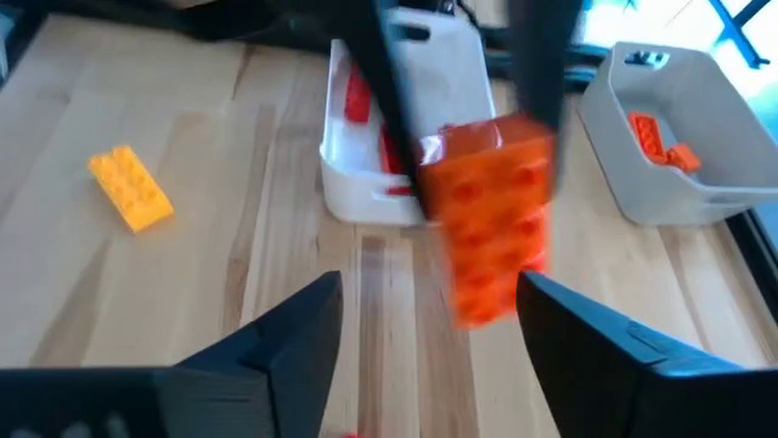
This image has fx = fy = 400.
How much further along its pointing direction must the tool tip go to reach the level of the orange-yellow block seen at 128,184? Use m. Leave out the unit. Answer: 0.19
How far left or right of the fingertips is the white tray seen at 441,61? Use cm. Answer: right: 4
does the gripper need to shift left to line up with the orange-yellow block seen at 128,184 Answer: yep
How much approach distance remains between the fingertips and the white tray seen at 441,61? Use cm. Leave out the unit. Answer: 36
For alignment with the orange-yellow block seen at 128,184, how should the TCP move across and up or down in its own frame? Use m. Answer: left: 0.21, then down: 0.02
